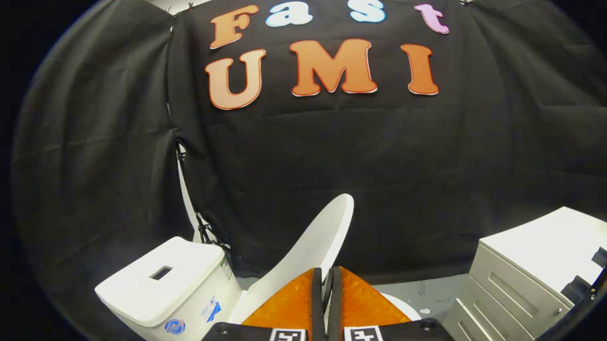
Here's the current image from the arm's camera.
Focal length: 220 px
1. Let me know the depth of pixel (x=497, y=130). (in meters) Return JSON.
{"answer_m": 0.914}
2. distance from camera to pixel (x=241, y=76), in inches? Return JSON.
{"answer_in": 43.9}
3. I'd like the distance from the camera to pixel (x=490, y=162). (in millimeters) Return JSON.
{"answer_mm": 972}
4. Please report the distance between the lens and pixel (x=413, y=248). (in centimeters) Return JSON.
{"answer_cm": 124.8}
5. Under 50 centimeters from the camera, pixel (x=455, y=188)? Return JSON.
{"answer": false}
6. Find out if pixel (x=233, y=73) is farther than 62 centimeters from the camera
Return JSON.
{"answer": true}
